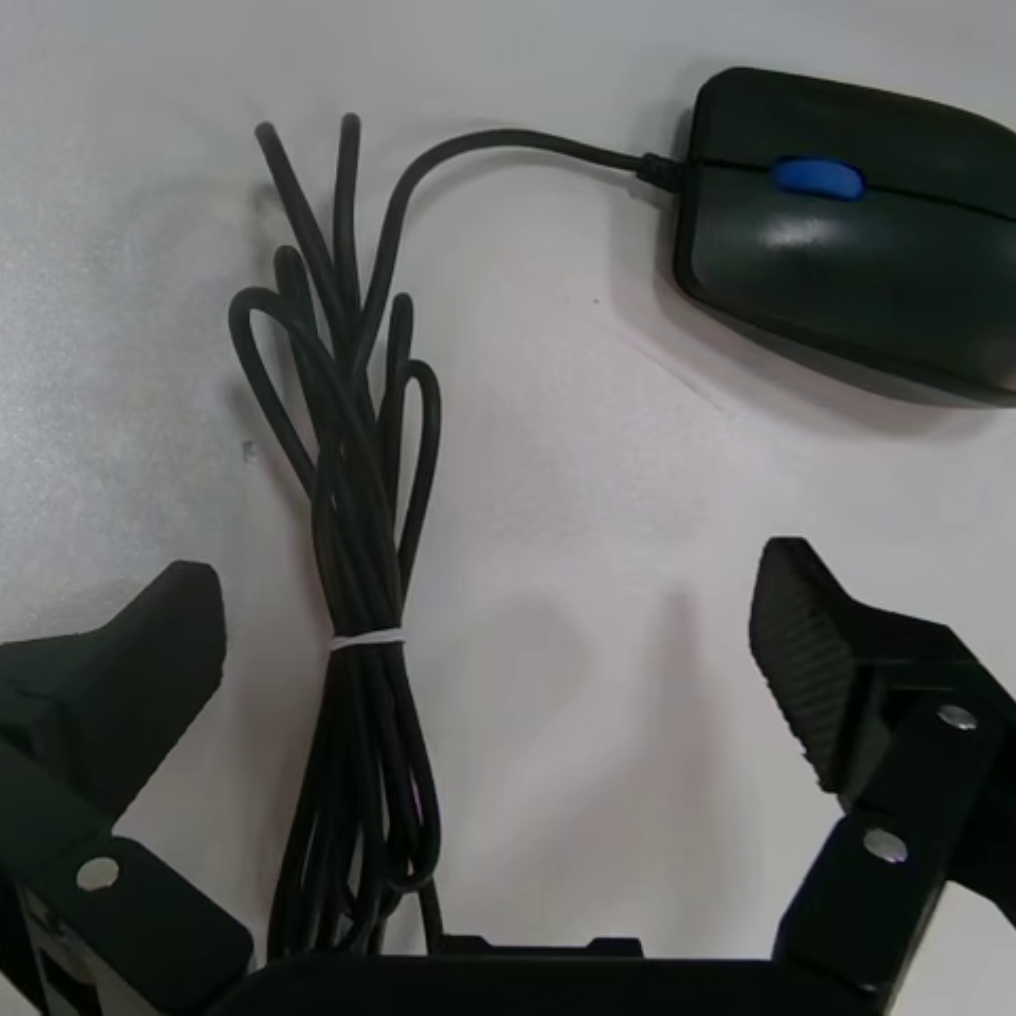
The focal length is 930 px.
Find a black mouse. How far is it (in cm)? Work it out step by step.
Location: (892, 248)
Opposite edges: (864, 386), (921, 99)
Size in pixels = sqrt((921 - 864)**2 + (386 - 99)**2) = 293 px
Actual size ~ 6.3 cm
Distance = focal length * actual size / size in pixels = 930 * 6.3 / 293 = 20.0 cm
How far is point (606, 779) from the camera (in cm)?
18.4
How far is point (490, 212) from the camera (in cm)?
18.6
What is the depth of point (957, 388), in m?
0.202
